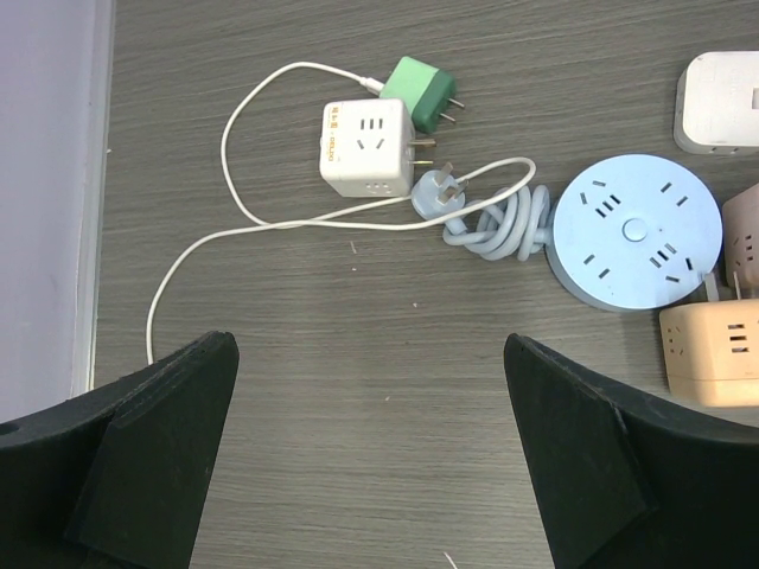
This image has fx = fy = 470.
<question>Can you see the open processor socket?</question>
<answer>No</answer>
<question>Point to the blue round socket.</question>
<answer>x=635, y=231</answer>
